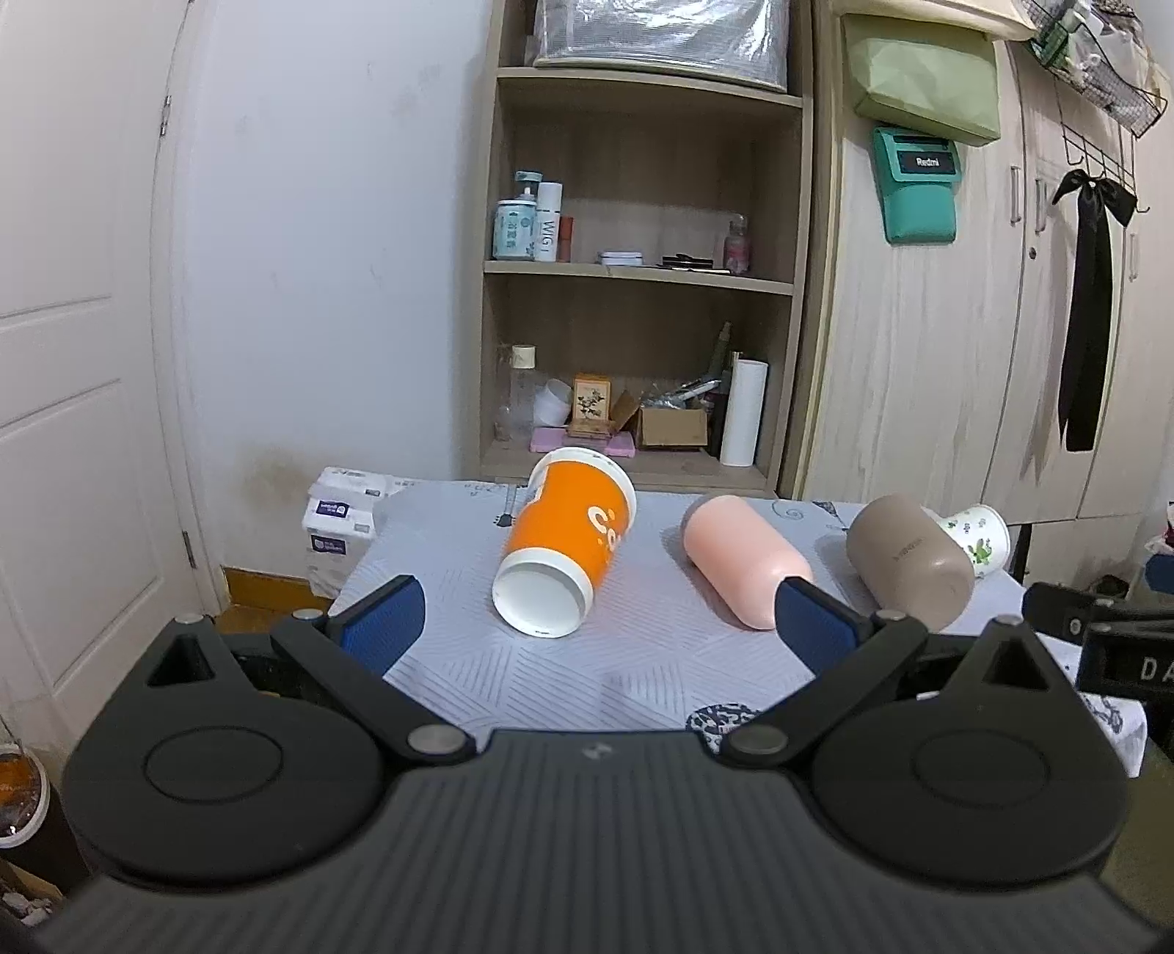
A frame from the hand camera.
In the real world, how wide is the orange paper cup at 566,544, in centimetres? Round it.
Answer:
7 cm.
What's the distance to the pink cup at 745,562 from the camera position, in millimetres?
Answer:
340 mm.
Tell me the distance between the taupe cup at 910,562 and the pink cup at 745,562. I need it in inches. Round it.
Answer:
5 in.
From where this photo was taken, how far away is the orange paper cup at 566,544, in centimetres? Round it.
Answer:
32 cm.
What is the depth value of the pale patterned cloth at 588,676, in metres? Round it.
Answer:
0.29 m.
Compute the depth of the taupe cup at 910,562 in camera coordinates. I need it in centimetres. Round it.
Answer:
32 cm.
